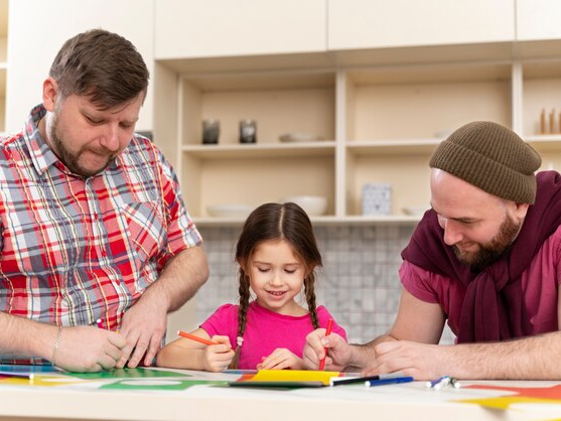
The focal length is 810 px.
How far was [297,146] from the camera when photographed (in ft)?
12.2

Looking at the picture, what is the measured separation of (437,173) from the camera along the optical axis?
1.78 m

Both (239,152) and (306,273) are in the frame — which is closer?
(306,273)

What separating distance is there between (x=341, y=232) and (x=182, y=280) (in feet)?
6.47

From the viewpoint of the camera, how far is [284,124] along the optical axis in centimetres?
402

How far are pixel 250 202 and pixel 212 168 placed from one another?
274 millimetres

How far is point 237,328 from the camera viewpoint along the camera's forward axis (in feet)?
7.05

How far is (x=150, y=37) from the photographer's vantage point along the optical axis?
3583 millimetres

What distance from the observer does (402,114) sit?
3910 mm

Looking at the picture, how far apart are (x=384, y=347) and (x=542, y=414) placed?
0.49 meters

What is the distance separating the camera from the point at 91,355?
61.3 inches

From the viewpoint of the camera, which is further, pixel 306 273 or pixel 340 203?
pixel 340 203

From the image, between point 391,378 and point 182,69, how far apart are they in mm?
2648

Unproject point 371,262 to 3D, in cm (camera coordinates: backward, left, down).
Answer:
(-388, -43, 25)

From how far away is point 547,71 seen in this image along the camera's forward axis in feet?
12.0

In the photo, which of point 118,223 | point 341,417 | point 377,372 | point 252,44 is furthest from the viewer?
point 252,44

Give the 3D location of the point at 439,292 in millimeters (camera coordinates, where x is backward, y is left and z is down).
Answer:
(-1998, -393, 203)

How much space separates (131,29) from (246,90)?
0.71 meters

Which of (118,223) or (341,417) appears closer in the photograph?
(341,417)

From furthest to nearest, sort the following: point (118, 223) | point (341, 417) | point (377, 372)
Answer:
point (118, 223), point (377, 372), point (341, 417)

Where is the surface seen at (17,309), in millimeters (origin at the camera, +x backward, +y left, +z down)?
(-1778, 581, 219)

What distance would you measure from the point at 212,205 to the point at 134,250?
73.1 inches

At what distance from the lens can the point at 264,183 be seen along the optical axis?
13.2 ft
